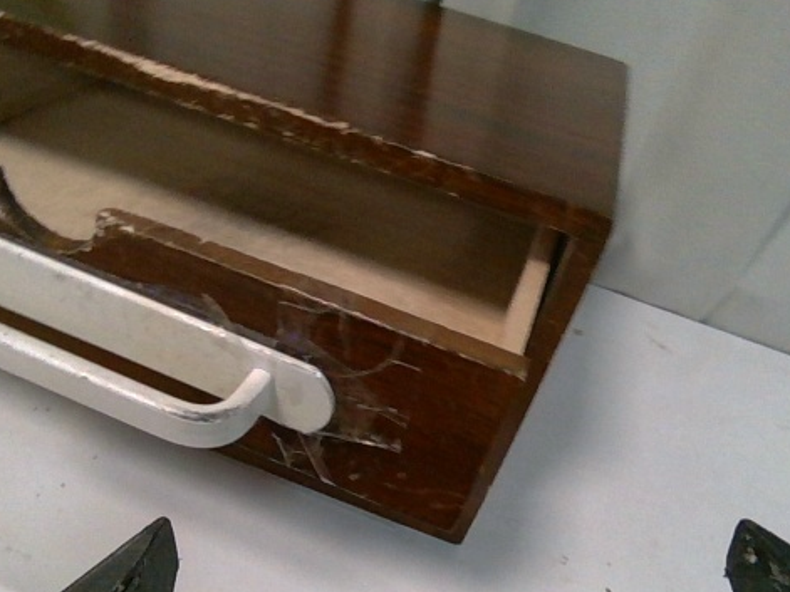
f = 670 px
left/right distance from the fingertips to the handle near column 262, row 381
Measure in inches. left: 1.8
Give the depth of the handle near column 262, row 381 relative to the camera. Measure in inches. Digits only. 8.2
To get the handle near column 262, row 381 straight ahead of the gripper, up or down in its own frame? down
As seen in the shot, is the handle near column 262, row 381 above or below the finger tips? above
